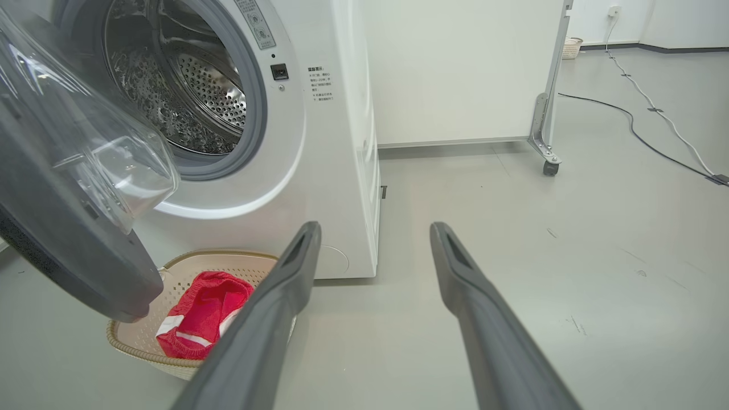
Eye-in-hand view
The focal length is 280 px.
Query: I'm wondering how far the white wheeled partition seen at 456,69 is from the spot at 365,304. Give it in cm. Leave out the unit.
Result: 76.0
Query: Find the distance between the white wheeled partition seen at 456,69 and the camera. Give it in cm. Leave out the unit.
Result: 88.7
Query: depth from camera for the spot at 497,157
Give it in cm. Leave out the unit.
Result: 104.5
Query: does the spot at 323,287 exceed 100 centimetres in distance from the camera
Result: No
